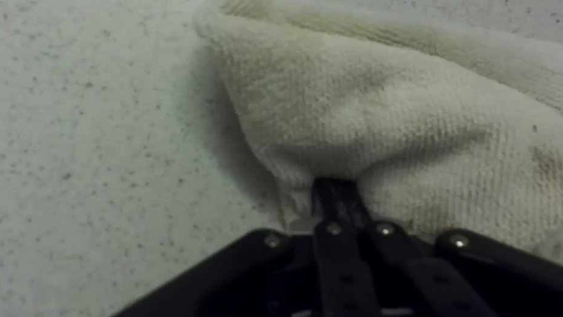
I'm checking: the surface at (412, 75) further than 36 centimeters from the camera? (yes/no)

No

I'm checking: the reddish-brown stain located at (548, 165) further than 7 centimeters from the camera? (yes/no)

Yes

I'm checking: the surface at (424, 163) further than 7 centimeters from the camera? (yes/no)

Yes

